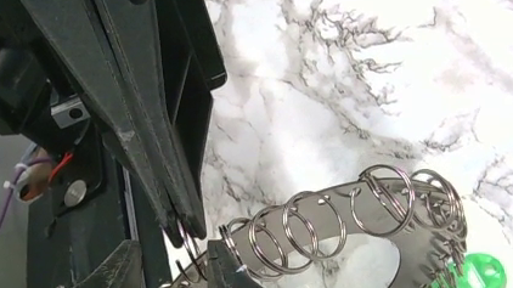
Q1. Measure the sideways offset of the green key seen at x=484, y=280 from the jaws. Use cm.
A1. Right 15.2 cm

Q2. Give the along-axis distance from the fingertip plane to the green key seen at x=484, y=280. Use cm.
A2. ~3.5 cm

